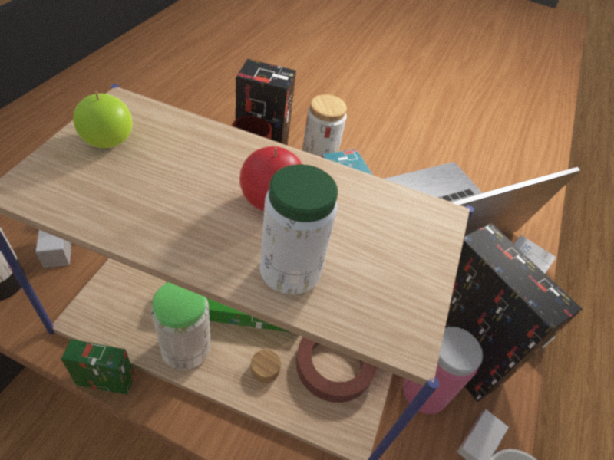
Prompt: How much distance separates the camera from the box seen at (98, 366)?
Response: 59.4 centimetres

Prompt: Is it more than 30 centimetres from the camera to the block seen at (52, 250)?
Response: Yes

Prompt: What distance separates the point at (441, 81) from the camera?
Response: 128.5 centimetres

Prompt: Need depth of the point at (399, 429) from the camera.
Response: 49.8 centimetres

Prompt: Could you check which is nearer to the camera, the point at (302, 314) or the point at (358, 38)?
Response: The point at (302, 314)

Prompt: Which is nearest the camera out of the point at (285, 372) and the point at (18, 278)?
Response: The point at (18, 278)

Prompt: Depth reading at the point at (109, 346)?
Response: 60.9 centimetres

